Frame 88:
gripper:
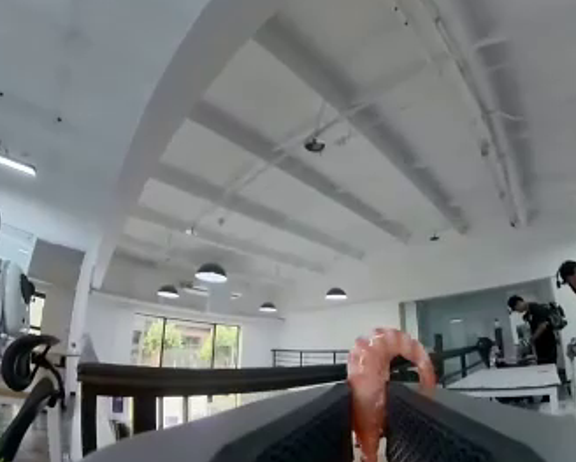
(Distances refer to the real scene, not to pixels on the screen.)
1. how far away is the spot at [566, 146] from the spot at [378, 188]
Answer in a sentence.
The actual distance between the spot at [378, 188] and the spot at [566, 146] is close to 3.0 metres.
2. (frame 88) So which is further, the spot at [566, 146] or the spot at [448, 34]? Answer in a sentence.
Looking at the spot at [566, 146] and the spot at [448, 34], the one further back is the spot at [566, 146].
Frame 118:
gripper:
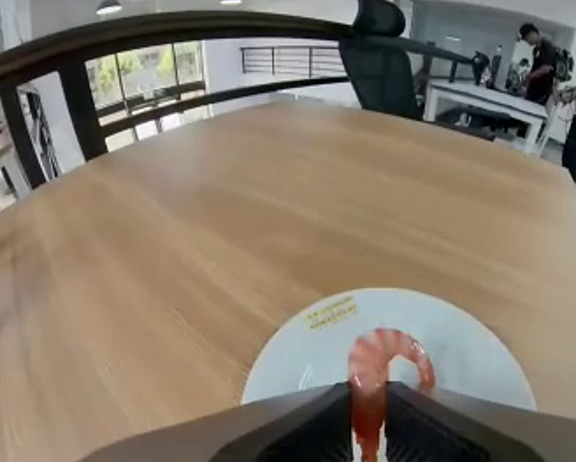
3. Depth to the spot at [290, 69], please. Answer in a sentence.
The depth of the spot at [290, 69] is 6.5 metres.
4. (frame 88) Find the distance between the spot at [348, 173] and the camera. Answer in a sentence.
From where the picture was taken, the spot at [348, 173] is about 4.0 metres away.
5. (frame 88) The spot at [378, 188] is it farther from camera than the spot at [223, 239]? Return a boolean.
false
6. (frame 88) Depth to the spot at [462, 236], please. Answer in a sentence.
From the lens, the spot at [462, 236] is about 4.9 metres away.
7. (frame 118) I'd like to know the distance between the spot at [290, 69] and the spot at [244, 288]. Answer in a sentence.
The estimated distance from the spot at [244, 288] to the spot at [290, 69] is 7.6 metres.
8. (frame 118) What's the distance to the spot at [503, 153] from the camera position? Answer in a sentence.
The spot at [503, 153] is at a depth of 0.4 metres.
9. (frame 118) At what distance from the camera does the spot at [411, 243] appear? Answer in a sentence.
The camera is separated from the spot at [411, 243] by 0.2 metres.
